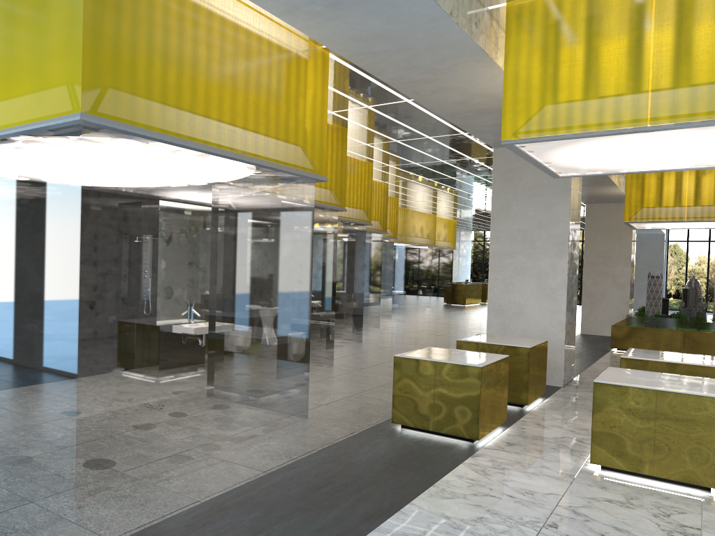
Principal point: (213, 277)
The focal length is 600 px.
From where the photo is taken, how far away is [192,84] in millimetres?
7090

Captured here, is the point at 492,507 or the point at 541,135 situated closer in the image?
the point at 492,507

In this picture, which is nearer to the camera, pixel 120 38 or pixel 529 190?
pixel 120 38

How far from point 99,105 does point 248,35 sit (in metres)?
2.86

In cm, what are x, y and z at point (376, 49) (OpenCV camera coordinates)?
(215, -299, 782)

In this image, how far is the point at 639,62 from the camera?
22.1 ft

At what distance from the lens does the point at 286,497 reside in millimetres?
6385

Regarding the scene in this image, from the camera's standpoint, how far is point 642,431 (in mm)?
7198

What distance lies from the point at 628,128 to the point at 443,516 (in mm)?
4836

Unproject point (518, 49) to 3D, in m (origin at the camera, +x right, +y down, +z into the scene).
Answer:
(3.87, -2.88, 7.52)

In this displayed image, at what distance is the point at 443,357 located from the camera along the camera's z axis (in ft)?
29.8

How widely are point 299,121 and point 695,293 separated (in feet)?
64.7

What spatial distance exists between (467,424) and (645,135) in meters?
4.31

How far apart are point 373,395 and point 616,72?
683 centimetres

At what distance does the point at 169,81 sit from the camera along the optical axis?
22.3 feet

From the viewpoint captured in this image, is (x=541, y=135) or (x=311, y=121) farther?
(x=311, y=121)

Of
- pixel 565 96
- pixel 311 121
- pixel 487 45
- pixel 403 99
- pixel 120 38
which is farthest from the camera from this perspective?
pixel 403 99

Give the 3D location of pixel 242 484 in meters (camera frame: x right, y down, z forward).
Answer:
(0.33, 2.34, 6.74)

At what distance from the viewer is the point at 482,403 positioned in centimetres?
845

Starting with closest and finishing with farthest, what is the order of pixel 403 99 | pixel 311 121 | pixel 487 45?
1. pixel 487 45
2. pixel 311 121
3. pixel 403 99

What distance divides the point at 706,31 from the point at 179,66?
5.68 metres

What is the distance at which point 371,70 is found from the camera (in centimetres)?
869

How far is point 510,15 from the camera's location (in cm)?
758
